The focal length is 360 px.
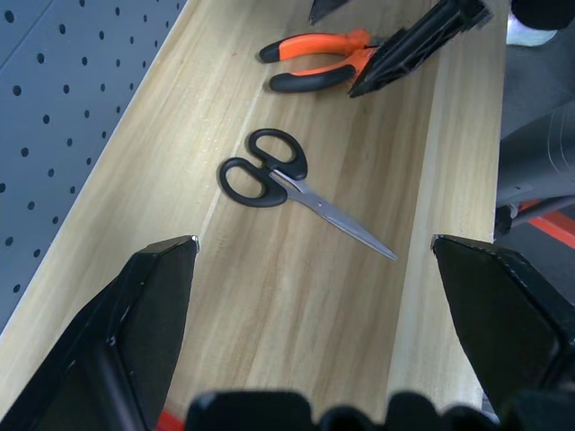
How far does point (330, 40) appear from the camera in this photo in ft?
0.960

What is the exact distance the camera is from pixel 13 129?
194 mm

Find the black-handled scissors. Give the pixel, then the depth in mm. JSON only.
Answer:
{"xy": [278, 183], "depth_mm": 250}

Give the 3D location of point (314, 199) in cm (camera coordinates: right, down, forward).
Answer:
(1.9, -1.2, 24.8)

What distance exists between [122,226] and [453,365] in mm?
233

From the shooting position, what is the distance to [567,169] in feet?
1.247

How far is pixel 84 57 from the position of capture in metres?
0.230

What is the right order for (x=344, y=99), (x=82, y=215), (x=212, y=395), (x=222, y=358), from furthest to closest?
(x=344, y=99)
(x=82, y=215)
(x=222, y=358)
(x=212, y=395)

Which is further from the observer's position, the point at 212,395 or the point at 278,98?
the point at 278,98

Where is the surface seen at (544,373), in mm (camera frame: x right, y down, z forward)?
(46, 28, 63)

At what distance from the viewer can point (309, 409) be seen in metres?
0.047

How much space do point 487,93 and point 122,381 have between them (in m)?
0.322

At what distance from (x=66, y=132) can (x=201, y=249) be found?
0.384 ft

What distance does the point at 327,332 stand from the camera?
0.220m

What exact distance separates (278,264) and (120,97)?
180mm

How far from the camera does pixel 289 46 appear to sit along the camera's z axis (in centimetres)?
29.1

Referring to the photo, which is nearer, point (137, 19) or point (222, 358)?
point (222, 358)

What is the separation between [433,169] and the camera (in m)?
0.259
